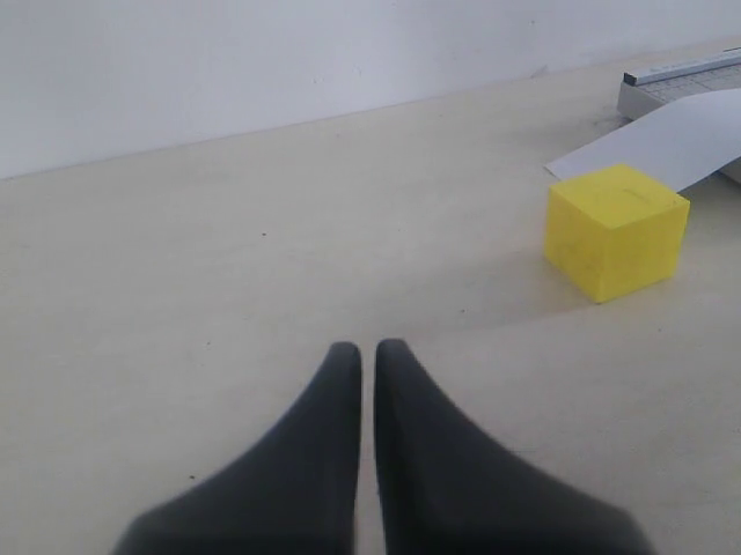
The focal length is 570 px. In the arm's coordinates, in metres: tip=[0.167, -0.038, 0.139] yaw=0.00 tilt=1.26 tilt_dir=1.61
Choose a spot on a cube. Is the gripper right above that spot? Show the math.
Cube: at (613, 229)
Where the gripper would land: below the picture
Offset right in the picture ≈ 0.133 m
Offset up in the picture ≈ 0.202 m
Picture right, in the arm's axes = (cos(yaw), sin(yaw)) = (cos(0.00), sin(0.00)) = (1.000, 0.000)
Picture up, in the arm's axes = (-sin(yaw), cos(yaw)) = (0.000, 1.000)
Move = offset right · picture right + offset up · picture up = 0.133 · (1.000, 0.000) + 0.202 · (0.000, 1.000) = (0.133, 0.202) m
Goal = tip + move = (0.167, -0.038) + (0.133, 0.202) = (0.300, 0.164) m
Distance to move = √(0.133² + 0.202²) = 0.242 m
Lined up (within 0.02 m)? 0.242 ≥ 0.02, so no
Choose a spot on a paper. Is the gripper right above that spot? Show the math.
Paper: at (672, 139)
Where the gripper would land: below the picture
Offset right in the picture ≈ 0.229 m
Offset up in the picture ≈ 0.345 m
Picture right, in the arm's axes = (cos(yaw), sin(yaw)) = (cos(0.00), sin(0.00)) = (1.000, 0.000)
Picture up, in the arm's axes = (-sin(yaw), cos(yaw)) = (0.000, 1.000)
Move = offset right · picture right + offset up · picture up = 0.229 · (1.000, 0.000) + 0.345 · (0.000, 1.000) = (0.229, 0.345) m
Goal = tip + move = (0.167, -0.038) + (0.229, 0.345) = (0.396, 0.307) m
Distance to move = √(0.229² + 0.345²) = 0.414 m
Lined up (within 0.02 m)? 0.414 ≥ 0.02, so no
